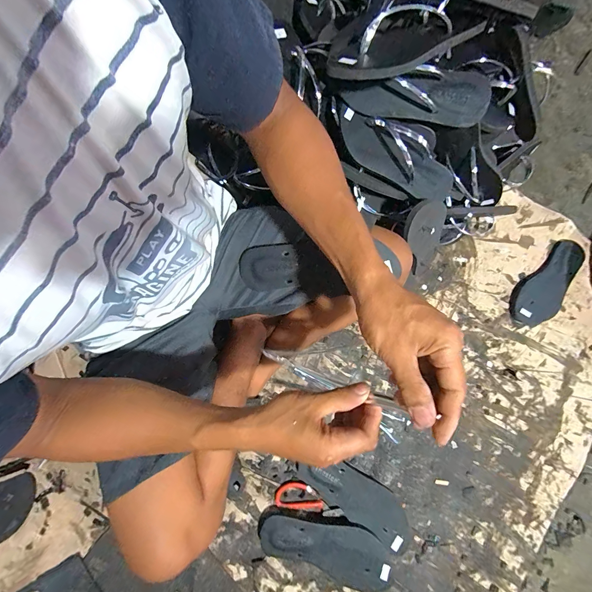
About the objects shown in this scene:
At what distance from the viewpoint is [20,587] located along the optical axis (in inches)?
20.95

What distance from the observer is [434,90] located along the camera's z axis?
0.450m

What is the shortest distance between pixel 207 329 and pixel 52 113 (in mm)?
377

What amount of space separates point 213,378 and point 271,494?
28.8cm

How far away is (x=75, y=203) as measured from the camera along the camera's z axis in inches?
7.17

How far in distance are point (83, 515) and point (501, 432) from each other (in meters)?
0.854

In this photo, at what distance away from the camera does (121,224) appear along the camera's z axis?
0.225 metres

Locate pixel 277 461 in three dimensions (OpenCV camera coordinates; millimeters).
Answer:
(-38, 340, 606)

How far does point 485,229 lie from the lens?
716mm

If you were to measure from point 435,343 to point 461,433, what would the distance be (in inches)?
20.13

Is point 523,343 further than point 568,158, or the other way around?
point 568,158

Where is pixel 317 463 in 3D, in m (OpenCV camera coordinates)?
(0.021, 0.161, 0.285)

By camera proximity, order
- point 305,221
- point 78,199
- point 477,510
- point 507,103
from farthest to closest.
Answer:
point 477,510
point 507,103
point 305,221
point 78,199

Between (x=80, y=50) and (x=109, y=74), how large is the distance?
15 millimetres

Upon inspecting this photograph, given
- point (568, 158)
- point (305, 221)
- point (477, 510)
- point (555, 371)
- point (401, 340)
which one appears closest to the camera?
point (401, 340)

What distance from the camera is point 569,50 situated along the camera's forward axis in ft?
2.722

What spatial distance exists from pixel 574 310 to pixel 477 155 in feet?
1.474

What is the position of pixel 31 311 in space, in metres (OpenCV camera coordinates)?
(-0.176, 0.010, 0.199)

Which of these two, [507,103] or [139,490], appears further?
[507,103]

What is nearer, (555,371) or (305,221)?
(305,221)

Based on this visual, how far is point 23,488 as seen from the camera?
570mm

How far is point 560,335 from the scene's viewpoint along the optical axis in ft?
2.220

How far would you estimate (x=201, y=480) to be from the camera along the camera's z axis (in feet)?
1.371
